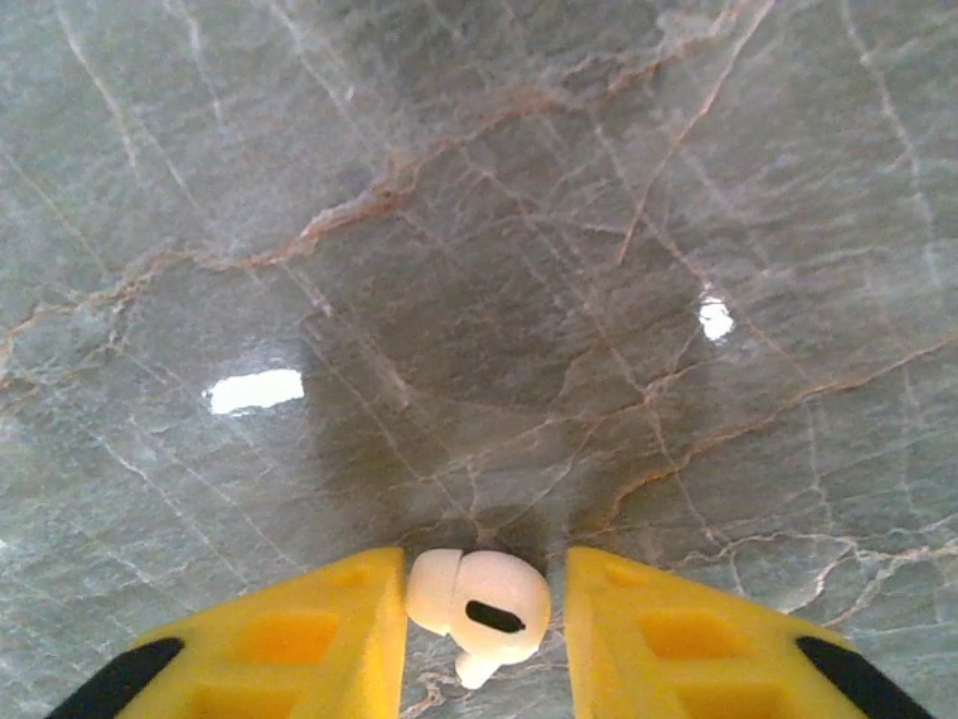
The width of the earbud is 0.018 m.
